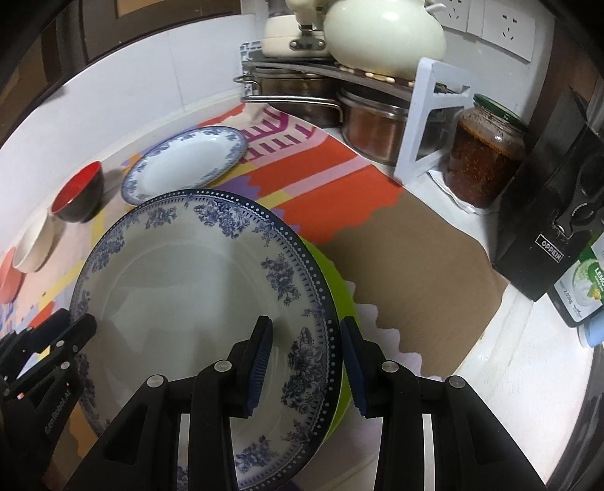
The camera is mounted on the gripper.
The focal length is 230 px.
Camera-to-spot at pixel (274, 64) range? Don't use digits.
Two hundred seventy-eight millimetres
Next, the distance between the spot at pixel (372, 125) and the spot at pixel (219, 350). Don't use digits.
Three hundred seven millimetres
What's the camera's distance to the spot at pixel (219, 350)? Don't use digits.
One hundred twenty millimetres
